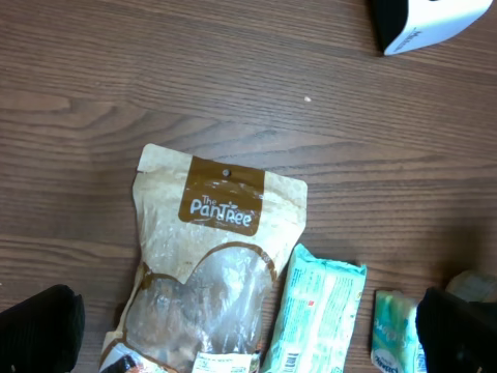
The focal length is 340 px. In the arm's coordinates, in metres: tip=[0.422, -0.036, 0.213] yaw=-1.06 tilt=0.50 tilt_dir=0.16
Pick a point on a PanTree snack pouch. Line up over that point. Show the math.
PanTree snack pouch: at (223, 211)
Spot straight below the gripper: (196, 230)
Offset right in the picture ≈ 0.022 m
Offset up in the picture ≈ 0.015 m
Picture right, in the arm's axes = (cos(yaw), sin(yaw)) = (cos(-1.06), sin(-1.06)) = (0.489, -0.872)
Picture up, in the arm's axes = (-sin(yaw), cos(yaw)) = (0.872, 0.489)
Move = offset right × picture right + offset up × picture up = 0.022 × (0.489, -0.872) + 0.015 × (0.872, 0.489) = (0.024, -0.012) m
Goal = tip + move = (0.422, -0.036) + (0.024, -0.012) = (0.446, -0.048) m
Length of the move = √(0.024² + (-0.012)²) = 0.027 m
Lined up before moving (within 0.02 m)? 0.027 ≥ 0.02, so no
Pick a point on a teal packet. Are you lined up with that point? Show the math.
Teal packet: at (324, 286)
Spot straight below the gripper: (196, 230)
Offset right in the picture ≈ 0.116 m
Offset up in the picture ≈ -0.052 m
Picture right, in the arm's axes = (cos(yaw), sin(yaw)) = (cos(-1.06), sin(-1.06)) = (0.489, -0.872)
Picture up, in the arm's axes = (-sin(yaw), cos(yaw)) = (0.872, 0.489)
Move = offset right × picture right + offset up × picture up = 0.116 × (0.489, -0.872) + (-0.052) × (0.872, 0.489) = (0.011, -0.127) m
Goal = tip + move = (0.422, -0.036) + (0.011, -0.127) = (0.433, -0.163) m
Length of the move = √(0.011² + (-0.127)²) = 0.127 m
Lined up (within 0.02 m)? 0.127 ≥ 0.02, so no
